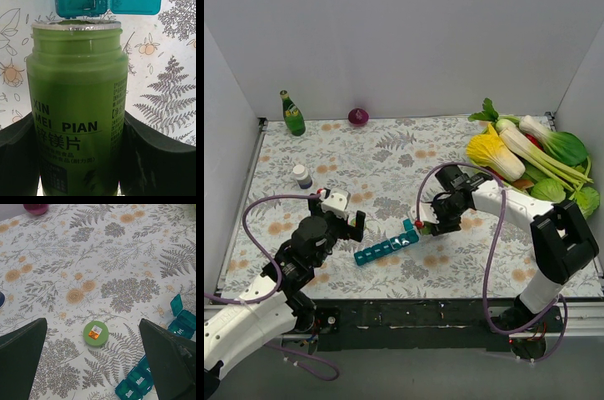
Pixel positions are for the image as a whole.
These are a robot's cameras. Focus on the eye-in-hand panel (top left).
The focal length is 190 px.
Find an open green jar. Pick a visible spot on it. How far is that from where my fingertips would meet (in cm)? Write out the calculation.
Where the fingertips would meet: pixel (80, 107), depth ≈ 14.9 cm
Open green jar: pixel (74, 100), depth ≈ 7.6 cm
Ahead = object depth - fingertip depth = 7.6 - 14.9 = -7.3 cm
Right of the fingertips ≈ -0.1 cm
Down from the fingertips ≈ -1.2 cm
Distance = √(ahead² + right² + down²) = √((-7.3)² + (-0.1)² + (-1.2)²) = 7.4 cm
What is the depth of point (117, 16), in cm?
16.7
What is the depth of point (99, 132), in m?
0.084
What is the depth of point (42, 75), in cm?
7.6
